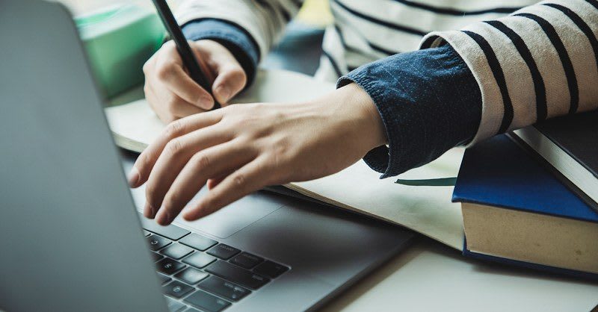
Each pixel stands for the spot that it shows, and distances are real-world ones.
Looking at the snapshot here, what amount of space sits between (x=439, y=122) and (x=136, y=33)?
1.22 feet

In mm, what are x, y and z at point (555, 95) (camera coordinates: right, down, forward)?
(186, -44, 433)

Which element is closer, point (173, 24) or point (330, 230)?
point (330, 230)

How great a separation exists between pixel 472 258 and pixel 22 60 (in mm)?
286

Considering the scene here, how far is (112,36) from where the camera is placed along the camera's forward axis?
0.62 m

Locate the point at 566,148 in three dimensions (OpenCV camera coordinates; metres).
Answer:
(0.17, 0.00, 0.38)

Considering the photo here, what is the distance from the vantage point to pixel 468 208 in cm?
37

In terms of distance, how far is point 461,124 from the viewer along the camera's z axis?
0.43m

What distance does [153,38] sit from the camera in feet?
2.17

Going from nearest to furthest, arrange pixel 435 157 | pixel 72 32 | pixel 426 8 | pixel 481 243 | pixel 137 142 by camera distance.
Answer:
pixel 72 32, pixel 481 243, pixel 435 157, pixel 137 142, pixel 426 8

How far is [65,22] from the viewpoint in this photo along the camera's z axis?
22 centimetres

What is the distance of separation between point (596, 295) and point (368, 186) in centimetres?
17

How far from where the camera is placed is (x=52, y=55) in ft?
0.74

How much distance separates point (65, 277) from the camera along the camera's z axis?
0.29m

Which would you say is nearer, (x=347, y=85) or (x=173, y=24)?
(x=347, y=85)

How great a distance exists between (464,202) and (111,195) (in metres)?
0.22

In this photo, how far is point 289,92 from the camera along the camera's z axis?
2.11 ft

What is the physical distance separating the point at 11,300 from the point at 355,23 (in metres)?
0.56

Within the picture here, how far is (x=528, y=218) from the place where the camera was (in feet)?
1.18

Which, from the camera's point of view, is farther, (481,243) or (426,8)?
(426,8)

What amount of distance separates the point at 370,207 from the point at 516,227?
0.10 m

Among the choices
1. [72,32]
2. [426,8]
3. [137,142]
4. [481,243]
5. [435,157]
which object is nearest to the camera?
[72,32]

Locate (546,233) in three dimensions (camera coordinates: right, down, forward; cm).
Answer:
(15, 5, 36)
